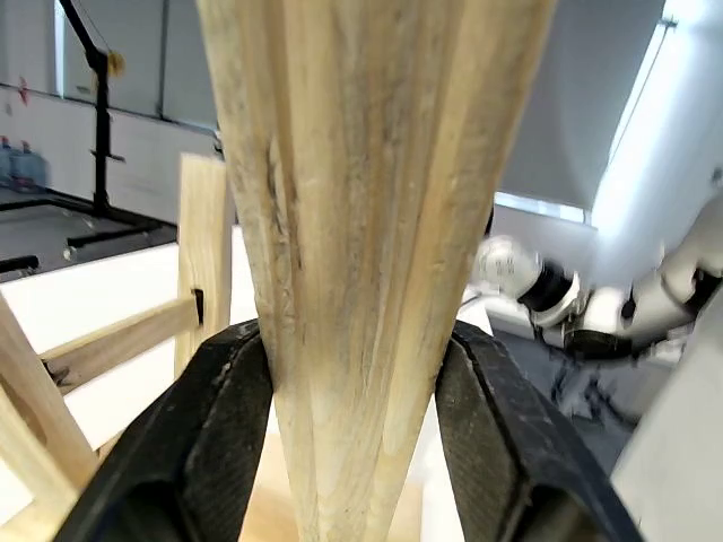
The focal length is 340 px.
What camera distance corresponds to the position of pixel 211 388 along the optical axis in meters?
0.06

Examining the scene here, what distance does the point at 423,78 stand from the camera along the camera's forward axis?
49mm

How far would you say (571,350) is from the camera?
0.40 meters

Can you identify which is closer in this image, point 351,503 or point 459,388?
point 459,388

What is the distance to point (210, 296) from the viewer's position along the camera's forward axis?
0.24 meters

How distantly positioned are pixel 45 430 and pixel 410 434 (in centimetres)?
16.2

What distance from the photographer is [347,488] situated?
10.6 centimetres

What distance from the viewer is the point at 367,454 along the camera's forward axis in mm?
97

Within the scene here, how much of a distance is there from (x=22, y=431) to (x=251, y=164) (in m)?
0.17

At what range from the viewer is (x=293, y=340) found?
0.07 meters

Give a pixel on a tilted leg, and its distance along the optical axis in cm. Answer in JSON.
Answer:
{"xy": [362, 225], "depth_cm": 5.9}

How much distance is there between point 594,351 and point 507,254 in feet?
0.53

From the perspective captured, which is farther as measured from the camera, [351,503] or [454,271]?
[351,503]

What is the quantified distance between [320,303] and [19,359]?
0.15 meters

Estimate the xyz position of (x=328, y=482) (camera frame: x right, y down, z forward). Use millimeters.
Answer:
(-10, 57, 104)

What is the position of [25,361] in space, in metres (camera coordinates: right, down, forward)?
(-0.136, 0.027, 0.137)

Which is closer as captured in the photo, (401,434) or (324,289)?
(324,289)

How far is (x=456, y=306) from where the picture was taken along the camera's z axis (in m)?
0.07
